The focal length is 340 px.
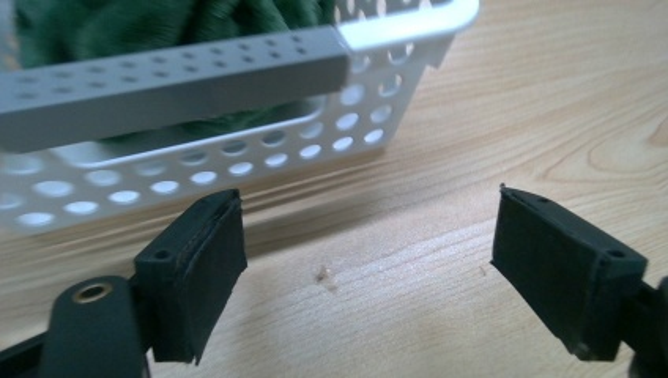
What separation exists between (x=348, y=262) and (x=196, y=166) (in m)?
0.066

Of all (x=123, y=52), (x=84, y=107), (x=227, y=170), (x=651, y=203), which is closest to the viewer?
(x=84, y=107)

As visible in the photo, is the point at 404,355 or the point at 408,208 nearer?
the point at 404,355

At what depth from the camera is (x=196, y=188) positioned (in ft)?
0.426

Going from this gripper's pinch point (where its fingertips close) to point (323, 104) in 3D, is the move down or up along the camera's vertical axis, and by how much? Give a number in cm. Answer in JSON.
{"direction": "up", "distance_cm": 3.4}

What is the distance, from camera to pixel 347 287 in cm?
12.5

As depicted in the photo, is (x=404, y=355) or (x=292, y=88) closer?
(x=292, y=88)

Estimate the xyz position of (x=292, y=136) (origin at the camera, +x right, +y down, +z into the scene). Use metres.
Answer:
(-0.014, -0.018, 0.121)

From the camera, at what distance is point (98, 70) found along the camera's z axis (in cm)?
7.3

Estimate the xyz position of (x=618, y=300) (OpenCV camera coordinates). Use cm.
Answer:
(5.5, 2.2, 6.5)

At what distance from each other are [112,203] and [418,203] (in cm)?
11.7

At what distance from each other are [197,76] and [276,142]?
0.048 meters

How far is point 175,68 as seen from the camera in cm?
7.5

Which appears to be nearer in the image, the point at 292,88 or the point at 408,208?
the point at 292,88

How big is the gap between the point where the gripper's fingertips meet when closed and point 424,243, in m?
0.039

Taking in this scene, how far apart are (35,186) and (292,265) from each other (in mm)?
83

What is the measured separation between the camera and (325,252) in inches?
5.19

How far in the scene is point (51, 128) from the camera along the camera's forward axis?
0.073m

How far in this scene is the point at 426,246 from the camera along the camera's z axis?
136 millimetres

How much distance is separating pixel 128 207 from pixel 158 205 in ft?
0.042

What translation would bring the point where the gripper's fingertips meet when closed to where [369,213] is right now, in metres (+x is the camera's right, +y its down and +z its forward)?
(0.005, 0.004, 0.029)

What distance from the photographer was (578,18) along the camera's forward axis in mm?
227

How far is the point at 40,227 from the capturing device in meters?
0.116

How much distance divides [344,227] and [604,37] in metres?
0.220

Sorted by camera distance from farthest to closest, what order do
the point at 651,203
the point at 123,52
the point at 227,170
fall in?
the point at 651,203
the point at 227,170
the point at 123,52

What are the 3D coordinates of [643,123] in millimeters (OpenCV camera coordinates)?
(165, -34, 180)

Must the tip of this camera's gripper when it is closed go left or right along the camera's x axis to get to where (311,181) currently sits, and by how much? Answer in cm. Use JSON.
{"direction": "left", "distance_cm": 2.0}
